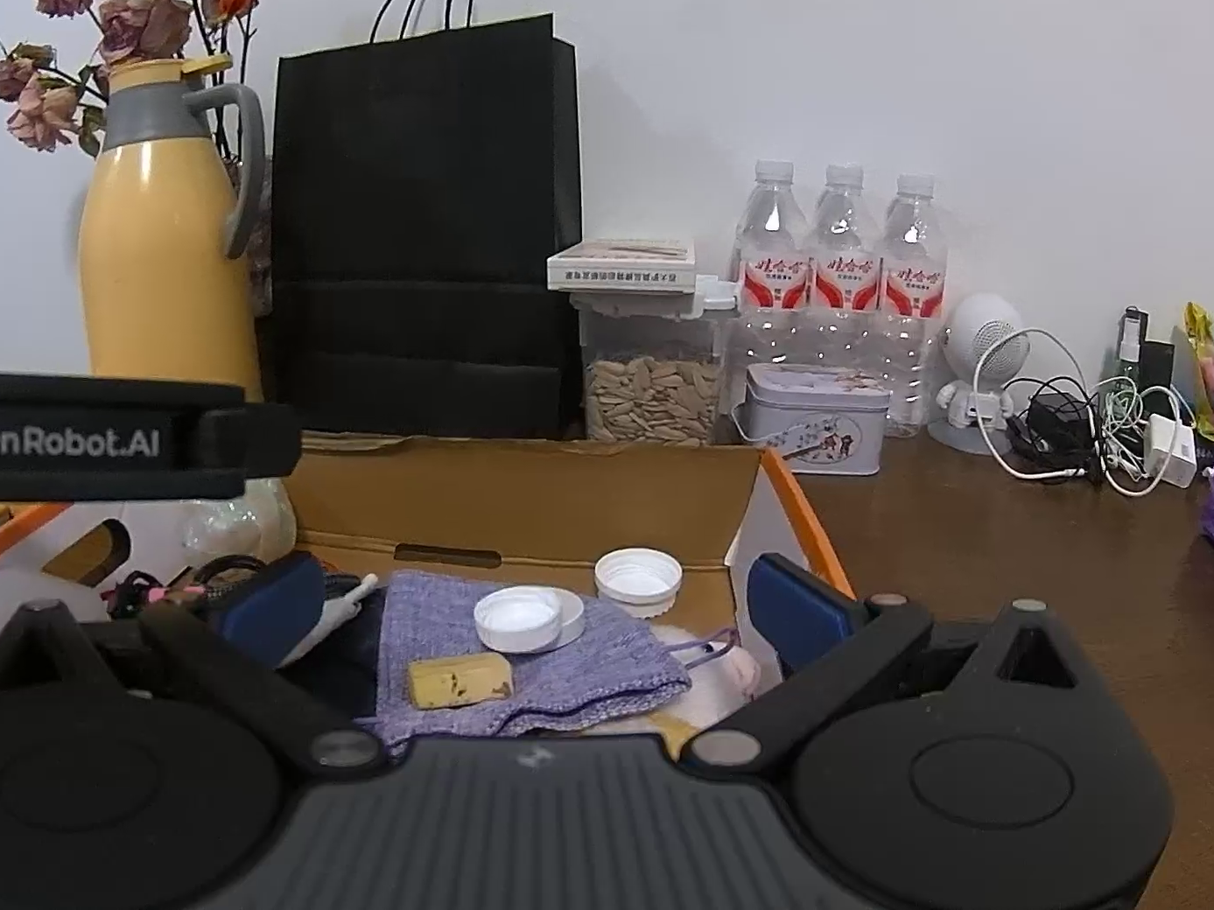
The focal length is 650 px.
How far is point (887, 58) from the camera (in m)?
0.45
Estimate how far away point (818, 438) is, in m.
0.43
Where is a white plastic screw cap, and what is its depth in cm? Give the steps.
Location: (529, 620)
Edges: (474, 619), (560, 619)
Span in the image = 560 - 474 = 86 px
Physical span ≈ 2.9 cm
Distance = focal length · physical span / span in the image = 650 · 2.9 / 86 = 21.9 cm
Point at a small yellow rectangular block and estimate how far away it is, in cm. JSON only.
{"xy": [459, 682], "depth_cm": 18.4}
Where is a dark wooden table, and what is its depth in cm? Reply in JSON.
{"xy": [973, 559], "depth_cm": 31.3}
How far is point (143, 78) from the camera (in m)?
0.36
